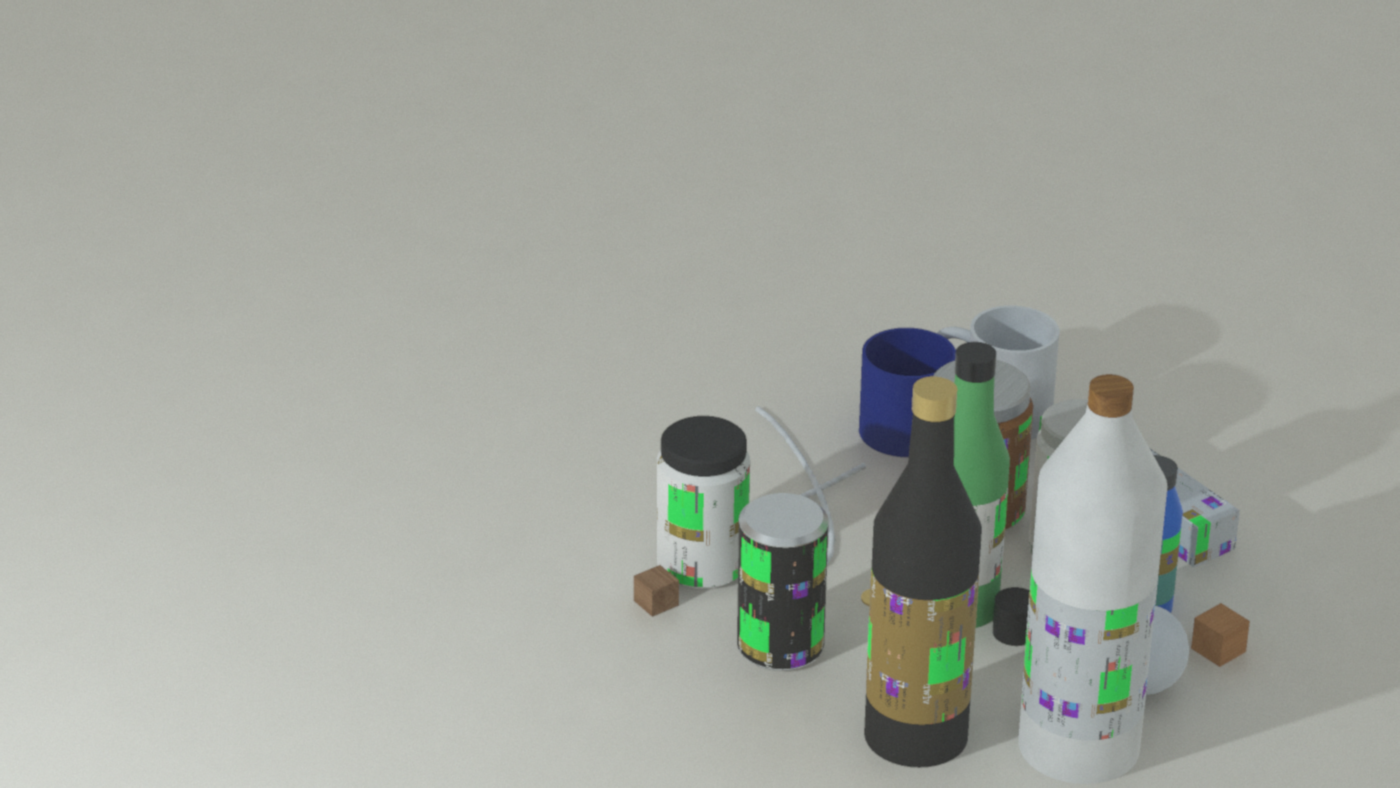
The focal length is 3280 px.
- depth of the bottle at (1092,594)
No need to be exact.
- 2.3 m
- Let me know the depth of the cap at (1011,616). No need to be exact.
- 2.5 m
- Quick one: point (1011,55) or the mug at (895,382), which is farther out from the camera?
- Point (1011,55)
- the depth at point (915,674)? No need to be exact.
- 2.3 m
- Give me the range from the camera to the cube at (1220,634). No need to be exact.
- 2.5 m
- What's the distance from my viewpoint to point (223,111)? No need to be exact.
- 3.2 m
